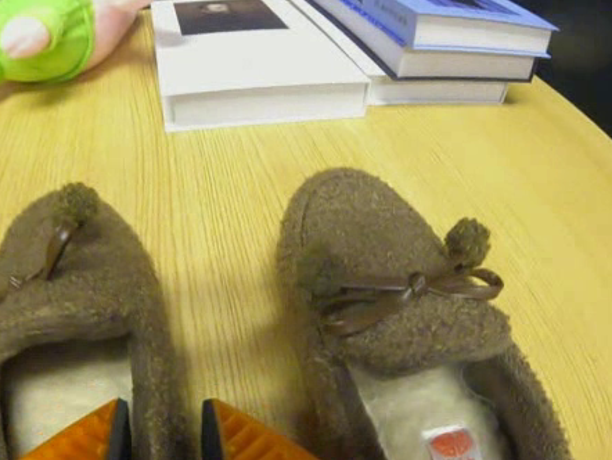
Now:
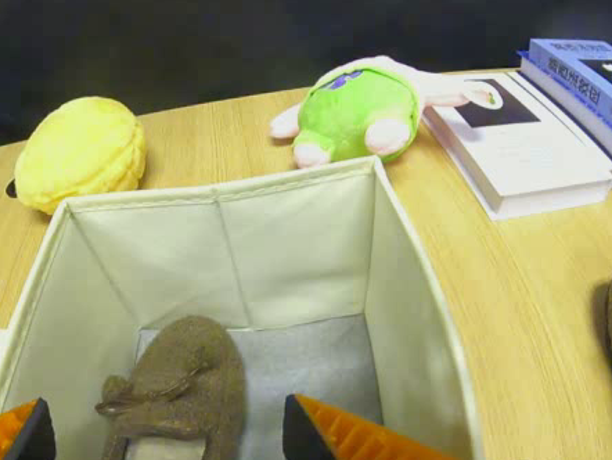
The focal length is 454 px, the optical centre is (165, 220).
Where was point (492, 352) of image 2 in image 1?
hidden
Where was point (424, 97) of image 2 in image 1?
out of view
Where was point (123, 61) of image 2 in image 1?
out of view
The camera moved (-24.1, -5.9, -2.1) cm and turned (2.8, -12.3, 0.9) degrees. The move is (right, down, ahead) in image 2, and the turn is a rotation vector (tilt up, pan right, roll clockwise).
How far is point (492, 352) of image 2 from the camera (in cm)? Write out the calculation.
Same point in image 1: hidden, so can't triangulate
Depth by eye ~ 26.2 cm
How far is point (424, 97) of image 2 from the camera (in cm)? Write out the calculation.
Same point in image 1: out of view, so can't triangulate
Depth by eye ~ 39.2 cm
